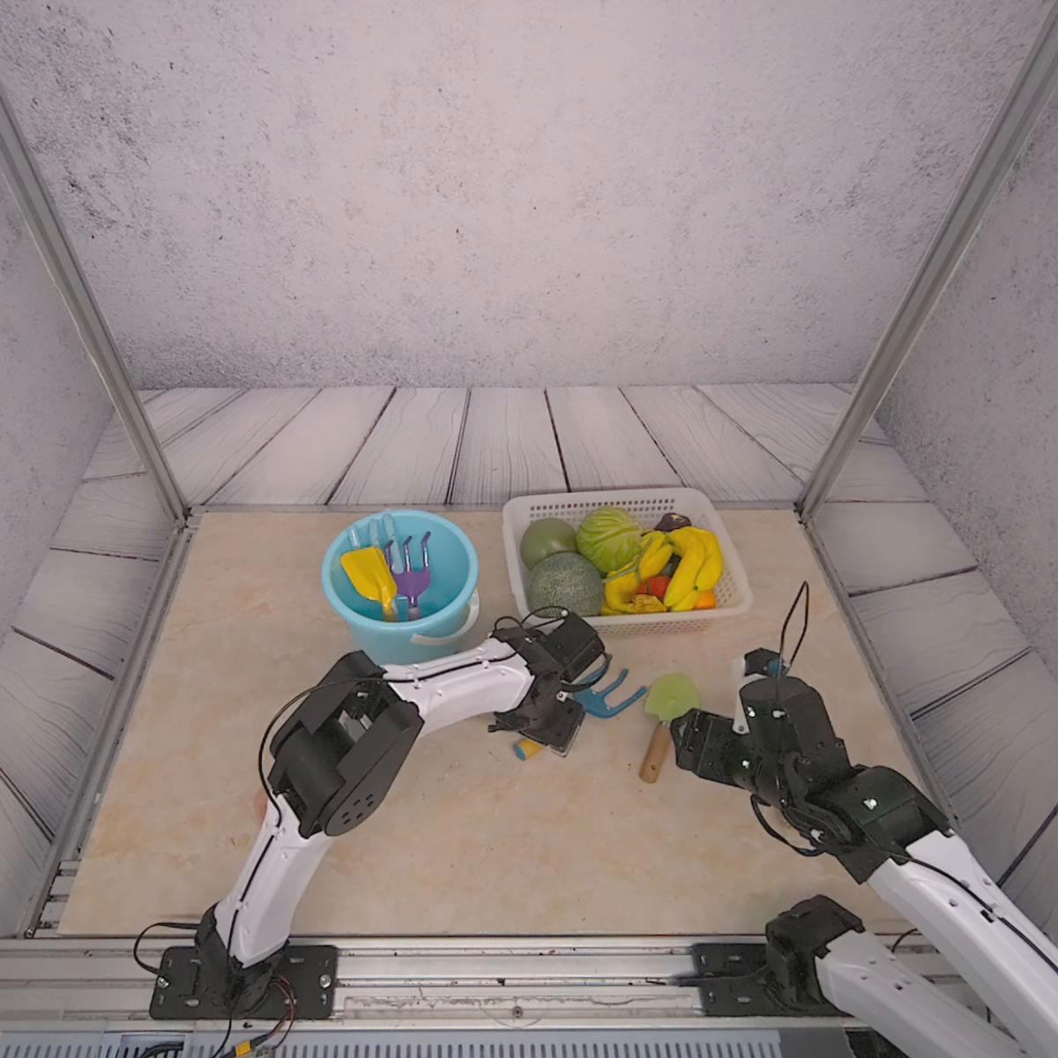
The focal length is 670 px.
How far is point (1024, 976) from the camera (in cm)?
44.1
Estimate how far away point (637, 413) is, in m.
1.11
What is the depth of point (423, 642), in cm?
85.3
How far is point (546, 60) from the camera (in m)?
0.76
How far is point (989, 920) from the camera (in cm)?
46.4
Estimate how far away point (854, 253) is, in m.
0.92
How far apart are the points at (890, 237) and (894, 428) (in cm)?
28.5
